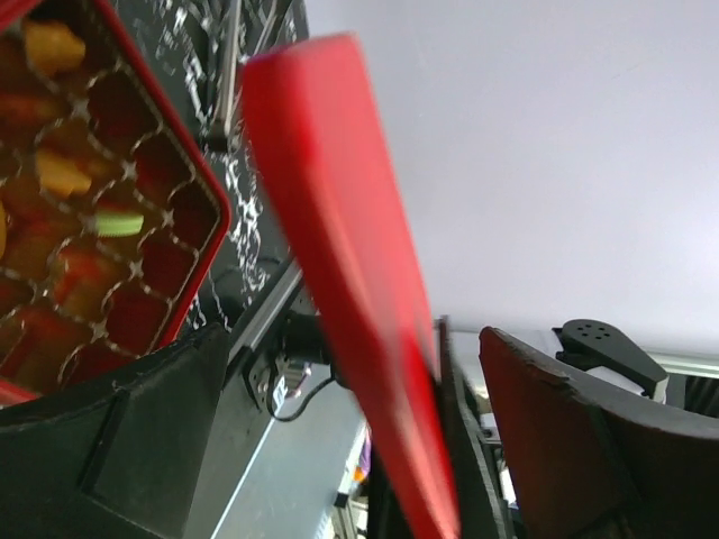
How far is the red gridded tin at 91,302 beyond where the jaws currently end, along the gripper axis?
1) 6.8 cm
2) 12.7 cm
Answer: 1) 6.8 cm
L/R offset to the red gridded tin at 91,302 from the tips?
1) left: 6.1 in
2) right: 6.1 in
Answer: 1) left: 6.1 in
